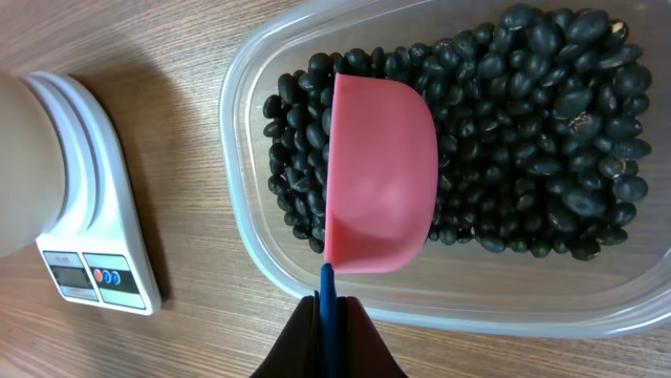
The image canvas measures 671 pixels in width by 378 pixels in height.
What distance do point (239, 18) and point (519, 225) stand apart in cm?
19.8

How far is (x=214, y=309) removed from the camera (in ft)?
0.934

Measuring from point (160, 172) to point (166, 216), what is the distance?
3.8cm

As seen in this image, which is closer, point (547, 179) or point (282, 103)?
point (547, 179)

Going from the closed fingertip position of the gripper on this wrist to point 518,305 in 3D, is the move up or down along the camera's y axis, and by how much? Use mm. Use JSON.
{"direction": "down", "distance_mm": 27}

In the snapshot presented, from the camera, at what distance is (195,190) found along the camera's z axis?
26.4cm

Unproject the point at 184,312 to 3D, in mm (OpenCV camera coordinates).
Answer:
(-133, 111, 304)

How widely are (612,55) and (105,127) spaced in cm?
31.8

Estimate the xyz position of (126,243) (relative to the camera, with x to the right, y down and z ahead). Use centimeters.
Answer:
(-17.0, 4.5, 27.9)

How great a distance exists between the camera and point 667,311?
0.092 m

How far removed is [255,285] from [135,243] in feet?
0.373

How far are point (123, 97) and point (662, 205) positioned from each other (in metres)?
0.350

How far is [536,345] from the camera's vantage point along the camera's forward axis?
7.06 inches

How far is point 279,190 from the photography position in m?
0.156

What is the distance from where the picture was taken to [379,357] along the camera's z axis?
2.40 inches

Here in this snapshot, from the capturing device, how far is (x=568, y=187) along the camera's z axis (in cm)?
12.4

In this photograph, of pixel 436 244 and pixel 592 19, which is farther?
pixel 436 244

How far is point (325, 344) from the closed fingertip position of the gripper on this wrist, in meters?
0.021

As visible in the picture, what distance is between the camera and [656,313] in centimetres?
9.2

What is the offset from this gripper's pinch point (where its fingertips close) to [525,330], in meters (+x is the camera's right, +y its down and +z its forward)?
(0.063, 0.011, 0.014)

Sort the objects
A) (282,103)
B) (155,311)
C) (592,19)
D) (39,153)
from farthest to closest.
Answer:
(155,311) > (39,153) > (282,103) > (592,19)

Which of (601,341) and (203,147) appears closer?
(601,341)

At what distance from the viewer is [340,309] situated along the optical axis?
8.4 cm

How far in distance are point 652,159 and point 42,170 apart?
355 mm

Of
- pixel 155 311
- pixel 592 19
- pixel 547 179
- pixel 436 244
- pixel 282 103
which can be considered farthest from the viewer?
pixel 155 311

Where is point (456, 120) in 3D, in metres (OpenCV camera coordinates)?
(0.053, -0.029, 0.143)

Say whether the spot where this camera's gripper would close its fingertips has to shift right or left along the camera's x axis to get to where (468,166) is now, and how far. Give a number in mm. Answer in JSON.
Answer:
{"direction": "right", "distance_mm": 59}
